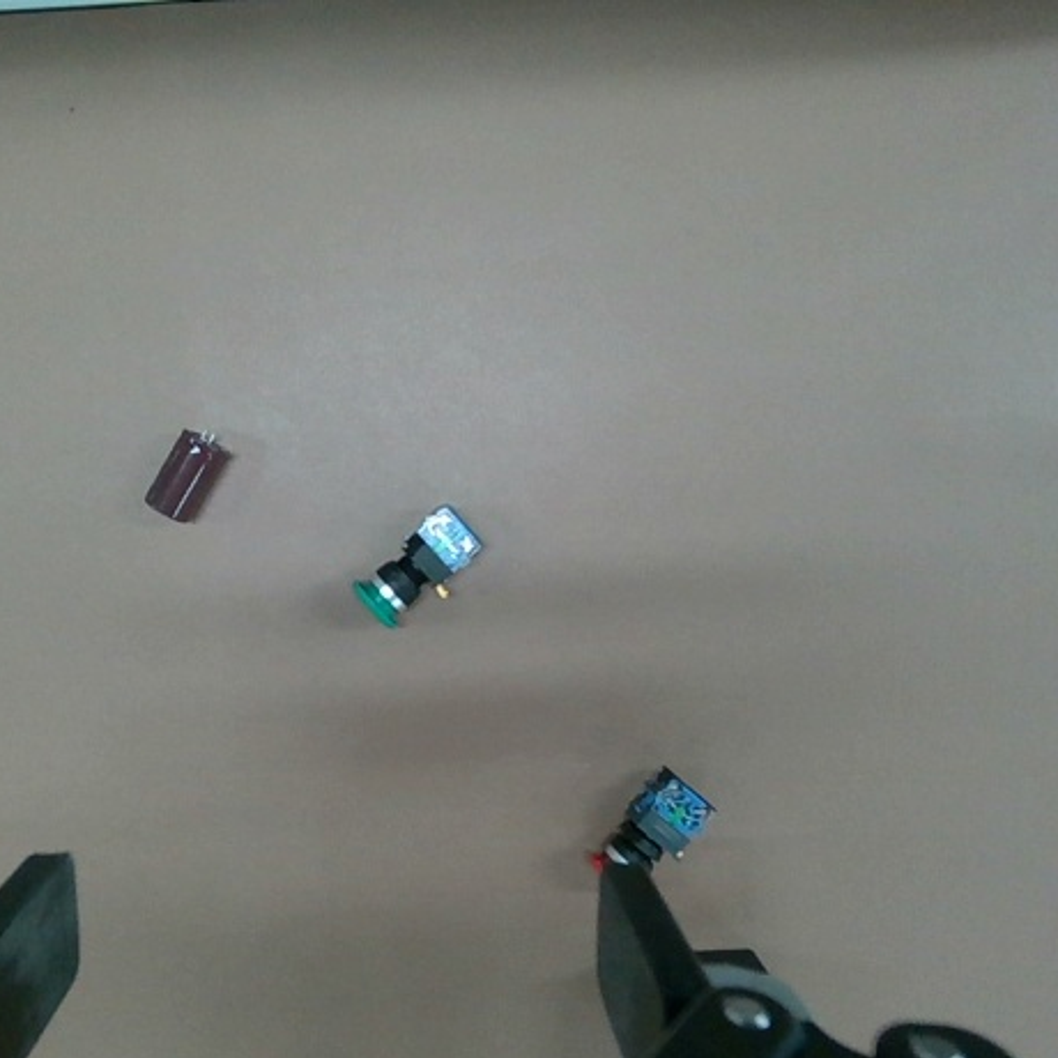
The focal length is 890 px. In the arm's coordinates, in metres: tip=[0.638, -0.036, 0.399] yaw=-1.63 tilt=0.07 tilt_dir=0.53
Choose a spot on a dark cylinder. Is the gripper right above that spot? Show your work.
Dark cylinder: at (196, 461)
Going straight down, the gripper lands at: (405, 613)
Gap right in the picture ~ -0.124 m
Gap up in the picture ~ 0.097 m
Picture right, in the arm's axes = (cos(yaw), sin(yaw)) = (cos(-1.63), sin(-1.63)) = (-0.059, -0.998)
Picture up, in the arm's axes = (-sin(yaw), cos(yaw)) = (0.998, -0.059)
Move = gap right * picture right + gap up * picture up = -0.124 * (-0.059, -0.998) + 0.097 * (0.998, -0.059) = (0.104, 0.118) m
Goal = tip + move = (0.638, -0.036) + (0.104, 0.118) = (0.742, 0.082) m
Distance to move = sqrt(0.104**2 + 0.118**2) = 0.157 m
Lined up (within 0.02 m)? 0.157 >= 0.02, so no
